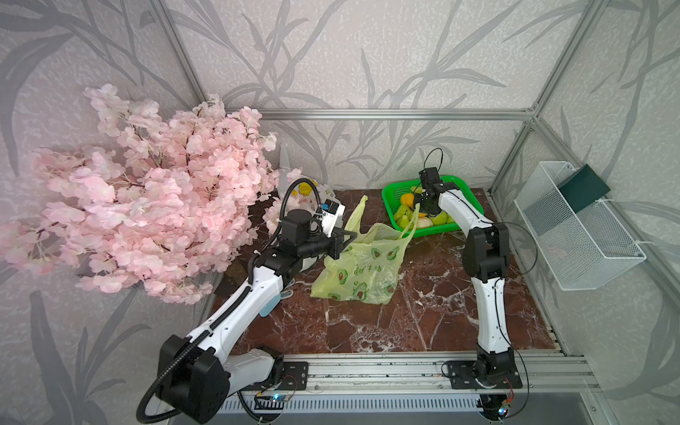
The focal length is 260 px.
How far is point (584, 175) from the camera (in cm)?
73.3
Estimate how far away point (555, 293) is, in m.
0.89
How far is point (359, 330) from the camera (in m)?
0.83
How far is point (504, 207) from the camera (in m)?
1.20
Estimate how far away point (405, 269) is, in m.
0.97
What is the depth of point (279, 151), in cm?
106.6
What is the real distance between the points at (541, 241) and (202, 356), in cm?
92.4
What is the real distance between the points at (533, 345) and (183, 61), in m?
1.40
